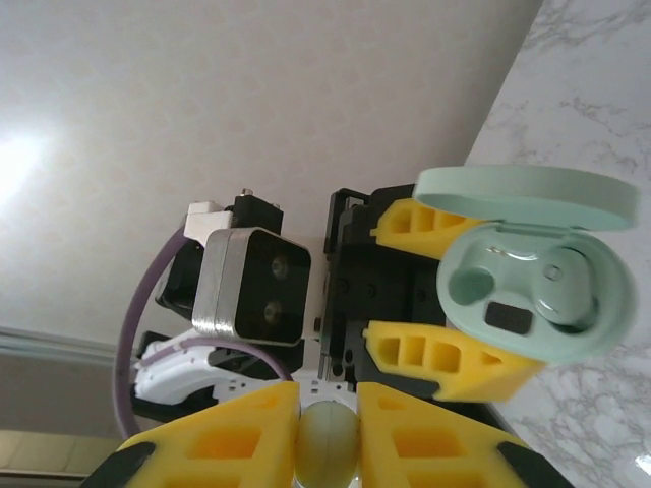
1. Claim one: the pale mint case at pixel x=541, y=208 is bigger than the earbud at pixel x=564, y=302. Claim two: the earbud at pixel x=564, y=302 is bigger than the pale mint case at pixel x=541, y=208. Which claim is false, claim two or claim one?
claim two
2. Would the gripper need to open wider for the pale mint case at pixel x=541, y=208 than for the earbud at pixel x=564, y=302?
yes
